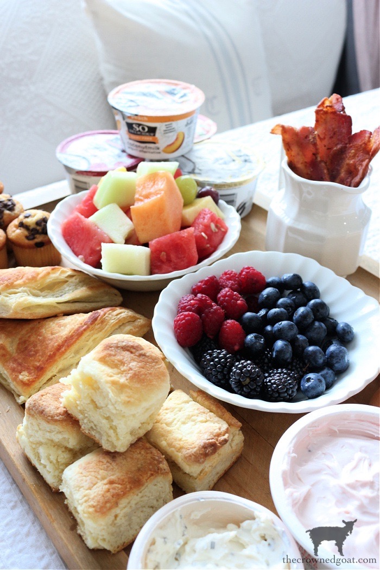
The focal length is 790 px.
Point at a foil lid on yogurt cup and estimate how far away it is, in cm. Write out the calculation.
Position in the image: (157, 99)
Edge pixels: (107, 99), (203, 99)
Apparent span = 203 - 107 = 96 px
True span ≈ 9.5 cm
Depth = focal length * true span / apparent span = 790 * 9.5 / 96 = 78.2 cm
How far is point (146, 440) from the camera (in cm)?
54.4
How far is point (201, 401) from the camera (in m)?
0.572
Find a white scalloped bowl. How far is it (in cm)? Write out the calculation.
Position in the image: (134, 279)
Edge pixels: (54, 245), (227, 252)
Apparent span = sqrt((227 - 54)^2 + (252 - 245)^2) = 173 px
True span ≈ 14.8 cm
Depth = focal length * true span / apparent span = 790 * 14.8 / 173 = 67.6 cm
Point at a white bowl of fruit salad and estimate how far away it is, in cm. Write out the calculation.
Position in the image: (143, 228)
Edge pixels: (49, 233), (240, 223)
Apparent span = sqrt((240 - 49)^2 + (233 - 223)^2) = 191 px
True span ≈ 16.4 cm
Depth = focal length * true span / apparent span = 790 * 16.4 / 191 = 67.8 cm
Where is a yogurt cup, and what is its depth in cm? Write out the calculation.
Position in the image: (157, 116)
Edge pixels: (113, 111), (195, 122)
Apparent span = sqrt((195 - 113)^2 + (122 - 111)^2) = 83 px
True span ≈ 8.1 cm
Depth = focal length * true span / apparent span = 790 * 8.1 / 83 = 77.1 cm
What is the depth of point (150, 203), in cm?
66.3
